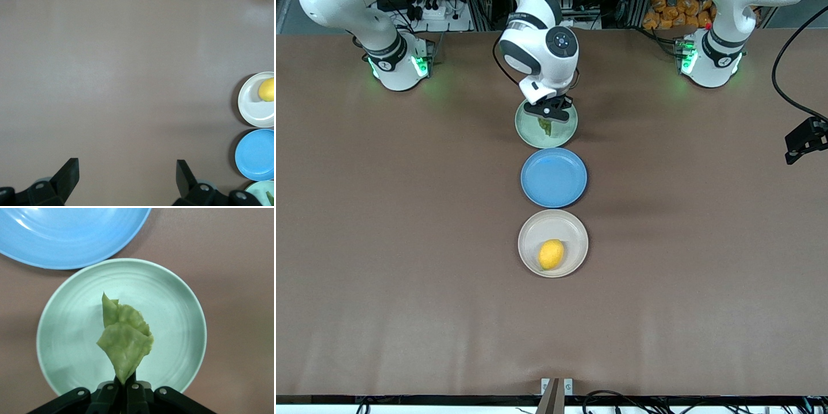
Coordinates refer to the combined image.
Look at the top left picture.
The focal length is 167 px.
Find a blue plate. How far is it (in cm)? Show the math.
Location: (257, 154)
Edge pixels: (254, 130), (254, 180)
Apparent span = 180 - 130 = 50 px
True span ≈ 18.4 cm
Distance from the camera = focal length × true span / apparent span = 167 × 18.4 / 50 = 61.5 cm
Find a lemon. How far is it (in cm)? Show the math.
Location: (267, 89)
Edge pixels: (266, 80), (266, 101)
Apparent span = 101 - 80 = 21 px
True span ≈ 7.3 cm
Distance from the camera = focal length × true span / apparent span = 167 × 7.3 / 21 = 58.1 cm
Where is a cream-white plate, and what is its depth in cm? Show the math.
Location: (255, 109)
Edge pixels: (255, 74), (255, 126)
Apparent span = 126 - 74 = 52 px
True span ≈ 18.2 cm
Distance from the camera = focal length × true span / apparent span = 167 × 18.2 / 52 = 58.5 cm
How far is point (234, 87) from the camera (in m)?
0.586
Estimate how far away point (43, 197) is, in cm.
9.5
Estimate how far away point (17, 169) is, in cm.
60.9
